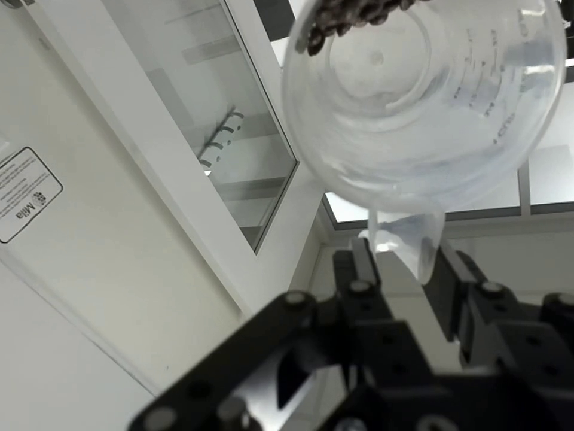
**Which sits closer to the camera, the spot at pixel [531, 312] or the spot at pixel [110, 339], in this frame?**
The spot at pixel [531, 312]

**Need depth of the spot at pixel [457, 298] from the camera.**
0.127 m

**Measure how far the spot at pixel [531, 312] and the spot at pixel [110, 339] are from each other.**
1.817 m

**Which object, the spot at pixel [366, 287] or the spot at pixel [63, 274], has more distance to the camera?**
The spot at pixel [63, 274]

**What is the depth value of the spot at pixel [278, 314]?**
0.113 m

